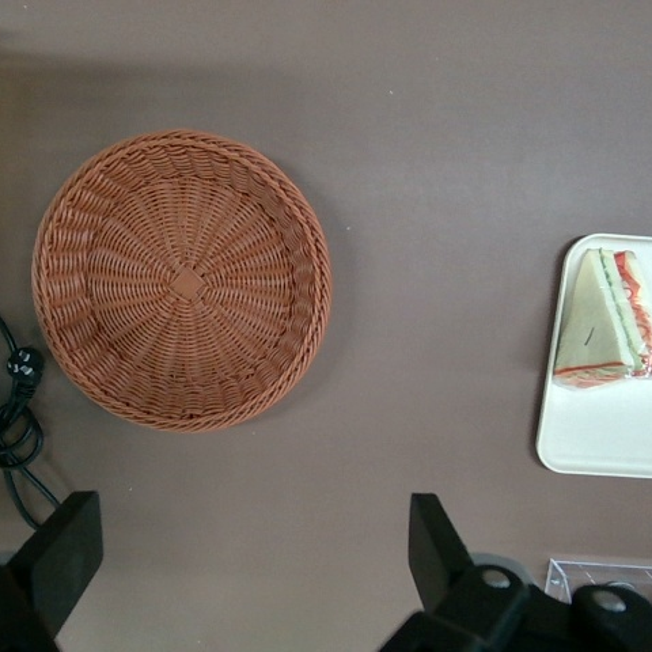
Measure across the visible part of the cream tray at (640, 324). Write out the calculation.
Physical size: about 26.8 cm
Edge pixels: (631, 477), (646, 238)
Apparent size = sqrt((646 - 631)^2 + (477 - 238)^2) = 239 px
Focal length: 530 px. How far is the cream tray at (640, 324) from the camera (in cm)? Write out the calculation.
Depth = focal length * physical size / apparent size = 530 * 26.8 / 239 = 59.4 cm
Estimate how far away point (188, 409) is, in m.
0.546
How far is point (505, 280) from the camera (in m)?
0.561
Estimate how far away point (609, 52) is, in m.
0.521
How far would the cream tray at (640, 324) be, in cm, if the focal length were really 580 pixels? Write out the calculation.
Depth = focal length * physical size / apparent size = 580 * 26.8 / 239 = 65.0 cm
